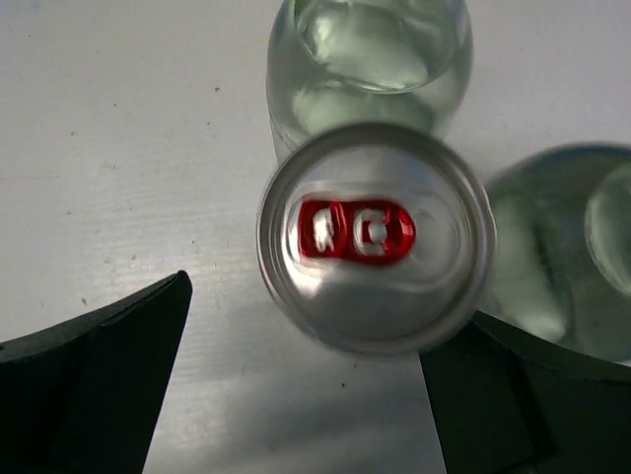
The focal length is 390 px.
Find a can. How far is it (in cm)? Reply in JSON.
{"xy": [376, 226], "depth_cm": 8.1}
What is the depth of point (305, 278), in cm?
8.0
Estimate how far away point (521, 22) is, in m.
0.250
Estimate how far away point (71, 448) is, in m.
0.079
